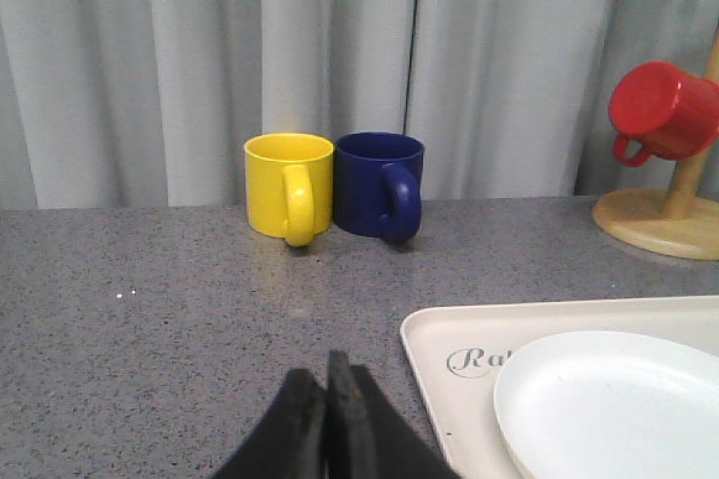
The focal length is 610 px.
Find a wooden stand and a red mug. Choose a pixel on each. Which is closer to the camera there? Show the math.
Wooden stand: pixel (673, 222), depth: about 61.2 cm
Red mug: pixel (662, 108), depth: about 50.7 cm
Depths: 50.7 < 61.2
Closer to the camera: red mug
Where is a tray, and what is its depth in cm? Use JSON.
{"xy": [459, 347], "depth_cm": 44.2}
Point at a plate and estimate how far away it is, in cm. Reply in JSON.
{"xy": [608, 415], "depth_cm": 38.0}
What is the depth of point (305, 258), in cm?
56.3
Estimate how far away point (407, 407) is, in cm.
38.6
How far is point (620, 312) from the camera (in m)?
0.480
